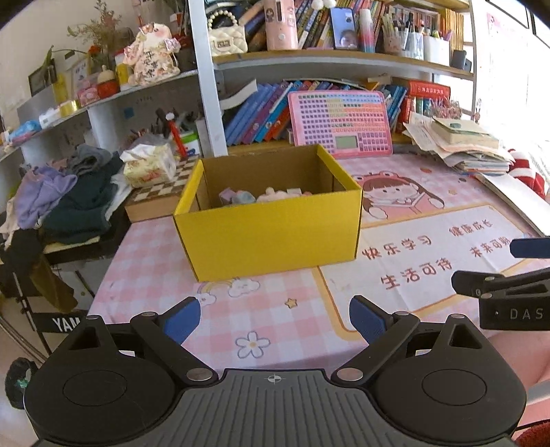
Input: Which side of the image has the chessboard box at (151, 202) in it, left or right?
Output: left
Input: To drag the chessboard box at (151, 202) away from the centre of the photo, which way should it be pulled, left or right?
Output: left
